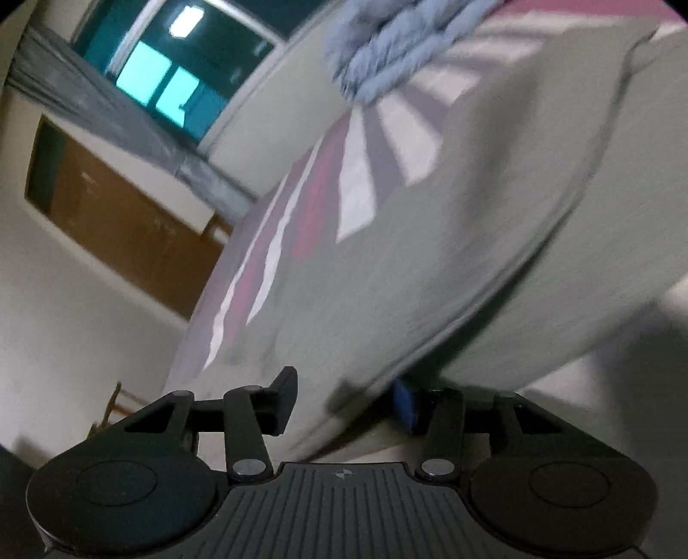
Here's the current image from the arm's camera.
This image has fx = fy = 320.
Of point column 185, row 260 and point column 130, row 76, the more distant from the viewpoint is point column 185, row 260.
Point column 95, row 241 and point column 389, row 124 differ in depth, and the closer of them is point column 389, row 124.
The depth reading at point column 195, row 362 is 0.64 m.
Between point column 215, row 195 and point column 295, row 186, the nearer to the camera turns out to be point column 295, row 186.
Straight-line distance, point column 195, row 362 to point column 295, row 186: 0.54 m.
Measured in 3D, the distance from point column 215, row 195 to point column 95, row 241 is 1.24 m.
